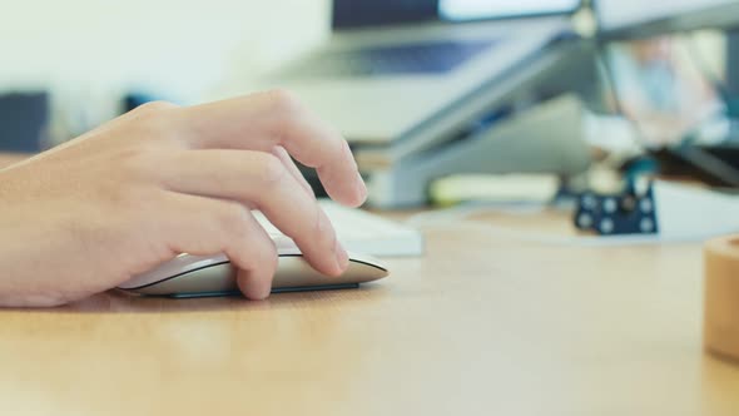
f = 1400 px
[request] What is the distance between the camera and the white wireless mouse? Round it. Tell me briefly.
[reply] 0.57 m.
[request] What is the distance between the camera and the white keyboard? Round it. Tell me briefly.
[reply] 0.71 m.
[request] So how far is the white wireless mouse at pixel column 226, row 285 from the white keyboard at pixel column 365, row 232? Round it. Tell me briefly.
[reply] Estimated: 0.15 m.
